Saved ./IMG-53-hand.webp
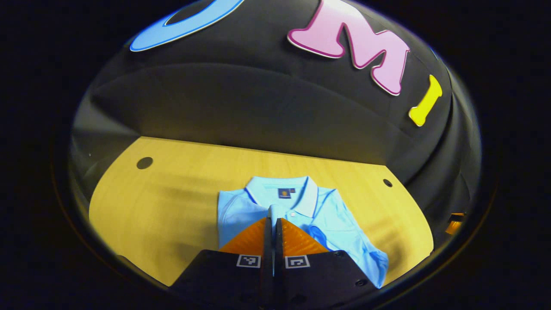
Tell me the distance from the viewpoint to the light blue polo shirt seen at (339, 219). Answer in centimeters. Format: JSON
{"value_cm": 23.2}
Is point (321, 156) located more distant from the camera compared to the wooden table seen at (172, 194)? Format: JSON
{"value": true}
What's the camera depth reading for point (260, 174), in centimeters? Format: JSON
{"value_cm": 31.8}
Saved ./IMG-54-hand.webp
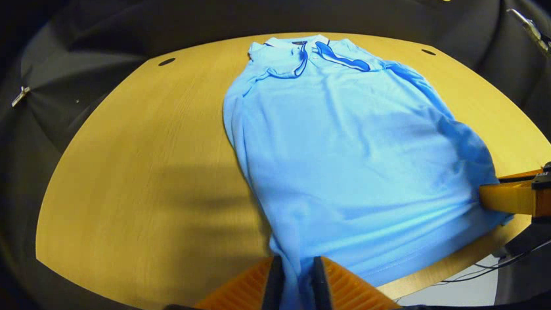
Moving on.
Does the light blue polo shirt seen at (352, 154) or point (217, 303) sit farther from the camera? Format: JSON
{"value": "light blue polo shirt seen at (352, 154)"}
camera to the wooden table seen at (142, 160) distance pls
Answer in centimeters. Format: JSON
{"value_cm": 21.9}
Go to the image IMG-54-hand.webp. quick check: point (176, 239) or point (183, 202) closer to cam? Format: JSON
{"value": "point (176, 239)"}
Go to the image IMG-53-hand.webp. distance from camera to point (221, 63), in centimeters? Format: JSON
{"value_cm": 17.8}
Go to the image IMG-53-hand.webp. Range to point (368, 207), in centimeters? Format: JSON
{"value_cm": 28.0}
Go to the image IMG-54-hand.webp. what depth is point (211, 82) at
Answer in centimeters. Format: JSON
{"value_cm": 34.0}
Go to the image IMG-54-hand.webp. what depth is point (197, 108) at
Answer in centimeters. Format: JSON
{"value_cm": 28.4}
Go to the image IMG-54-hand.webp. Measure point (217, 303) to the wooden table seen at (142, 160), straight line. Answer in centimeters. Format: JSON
{"value_cm": 20.9}
